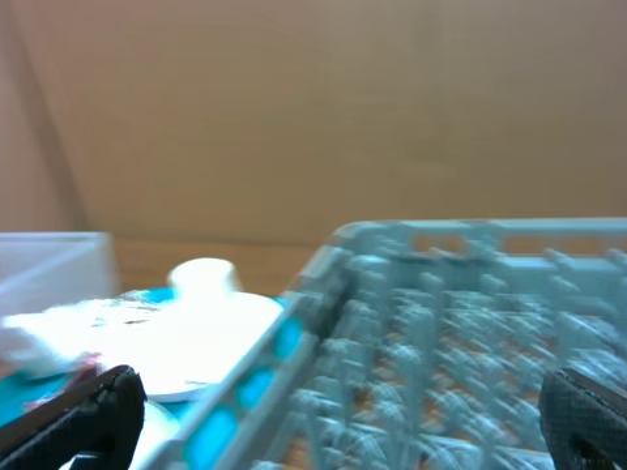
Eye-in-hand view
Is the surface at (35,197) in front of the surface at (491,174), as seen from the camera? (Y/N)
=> N
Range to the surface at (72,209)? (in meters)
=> 0.998 metres
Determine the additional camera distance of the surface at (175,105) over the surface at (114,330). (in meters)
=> 0.251 metres
